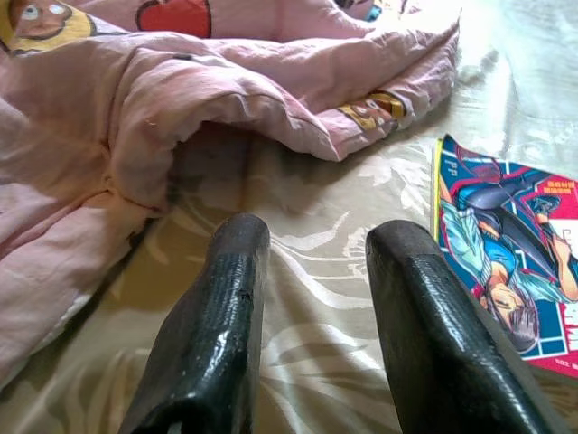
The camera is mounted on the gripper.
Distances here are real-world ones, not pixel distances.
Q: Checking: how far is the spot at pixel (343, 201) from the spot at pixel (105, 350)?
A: around 20.4 cm
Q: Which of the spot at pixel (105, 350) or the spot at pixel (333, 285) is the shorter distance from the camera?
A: the spot at pixel (105, 350)
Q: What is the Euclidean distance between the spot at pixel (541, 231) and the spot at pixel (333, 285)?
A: around 19.9 cm
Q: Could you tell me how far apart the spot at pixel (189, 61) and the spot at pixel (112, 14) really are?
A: around 15.1 cm
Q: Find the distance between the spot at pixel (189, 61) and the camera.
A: around 23.0 cm
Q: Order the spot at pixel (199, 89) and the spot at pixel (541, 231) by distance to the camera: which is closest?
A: the spot at pixel (199, 89)
